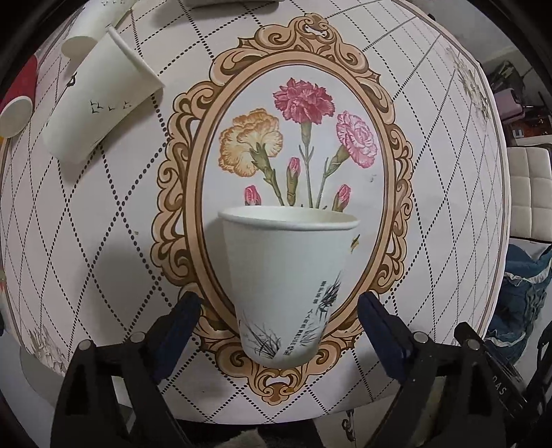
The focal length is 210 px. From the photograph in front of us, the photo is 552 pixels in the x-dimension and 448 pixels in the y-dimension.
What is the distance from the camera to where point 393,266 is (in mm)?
171

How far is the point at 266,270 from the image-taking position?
0.302ft

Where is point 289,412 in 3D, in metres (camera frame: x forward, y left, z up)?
(0.171, -0.013, -0.197)

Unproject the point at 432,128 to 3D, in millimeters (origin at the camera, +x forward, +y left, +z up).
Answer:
(168, -175, 119)

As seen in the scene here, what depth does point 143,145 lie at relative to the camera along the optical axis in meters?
0.124

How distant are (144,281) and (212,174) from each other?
95mm

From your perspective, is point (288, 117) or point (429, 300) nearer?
point (288, 117)

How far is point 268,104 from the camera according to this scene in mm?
138

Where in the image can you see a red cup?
[17,100]

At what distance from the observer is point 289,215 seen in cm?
14.2

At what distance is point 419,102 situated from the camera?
16.2 cm

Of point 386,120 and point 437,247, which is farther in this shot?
point 437,247

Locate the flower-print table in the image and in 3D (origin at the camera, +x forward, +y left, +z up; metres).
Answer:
[431, 172], at (0.171, -0.160, 0.063)

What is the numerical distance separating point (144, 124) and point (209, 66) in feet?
0.230

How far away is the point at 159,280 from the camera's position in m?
0.137

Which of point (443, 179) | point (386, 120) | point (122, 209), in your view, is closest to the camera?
point (122, 209)

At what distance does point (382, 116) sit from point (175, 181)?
183 millimetres

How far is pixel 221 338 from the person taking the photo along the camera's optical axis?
14.9 cm

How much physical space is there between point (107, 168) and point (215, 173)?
93 millimetres
